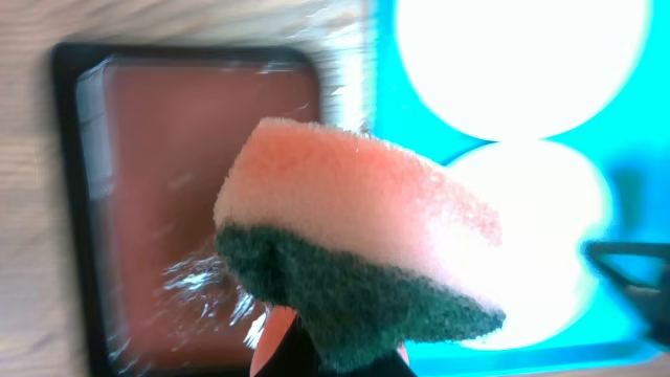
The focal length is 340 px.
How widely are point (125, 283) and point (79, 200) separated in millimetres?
75

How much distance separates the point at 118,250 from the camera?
272mm

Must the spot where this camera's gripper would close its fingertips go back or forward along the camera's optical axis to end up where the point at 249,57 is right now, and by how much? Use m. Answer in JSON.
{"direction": "forward", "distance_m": 0.167}

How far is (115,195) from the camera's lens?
26.6cm

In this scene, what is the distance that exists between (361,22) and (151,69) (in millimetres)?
166

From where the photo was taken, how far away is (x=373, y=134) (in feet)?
0.939

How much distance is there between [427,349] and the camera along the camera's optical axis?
1.068 feet

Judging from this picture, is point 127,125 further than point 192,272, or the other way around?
point 192,272

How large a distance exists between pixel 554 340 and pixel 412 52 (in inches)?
12.42

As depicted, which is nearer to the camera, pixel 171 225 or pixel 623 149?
pixel 171 225

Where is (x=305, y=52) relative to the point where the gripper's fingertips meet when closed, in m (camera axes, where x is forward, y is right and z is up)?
(0.174, -0.024, 0.142)

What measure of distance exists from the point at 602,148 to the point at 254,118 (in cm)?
31.5

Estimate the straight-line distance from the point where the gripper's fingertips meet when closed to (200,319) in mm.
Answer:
239

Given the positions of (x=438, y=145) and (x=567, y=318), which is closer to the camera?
(x=438, y=145)

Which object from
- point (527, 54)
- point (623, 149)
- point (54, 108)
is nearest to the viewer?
point (54, 108)

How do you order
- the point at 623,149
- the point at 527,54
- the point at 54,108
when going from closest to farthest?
the point at 54,108
the point at 527,54
the point at 623,149

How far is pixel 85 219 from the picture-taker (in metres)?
0.265

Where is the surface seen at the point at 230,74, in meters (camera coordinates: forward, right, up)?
(0.262, -0.082, 0.088)

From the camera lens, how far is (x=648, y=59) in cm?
30.3

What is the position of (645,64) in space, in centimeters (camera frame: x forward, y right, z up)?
(30.3, 27.8, 11.2)

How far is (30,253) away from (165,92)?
0.551ft

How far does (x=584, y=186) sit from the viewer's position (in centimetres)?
31.5

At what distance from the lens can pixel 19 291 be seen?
27.0cm

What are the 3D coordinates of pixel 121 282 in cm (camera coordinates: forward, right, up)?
(27.6, -17.6, -7.6)

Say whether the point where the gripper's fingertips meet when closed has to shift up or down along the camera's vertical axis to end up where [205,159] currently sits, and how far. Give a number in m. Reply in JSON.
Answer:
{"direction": "up", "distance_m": 0.057}

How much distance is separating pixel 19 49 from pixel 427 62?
0.307 meters

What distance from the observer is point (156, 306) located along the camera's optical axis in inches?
11.13
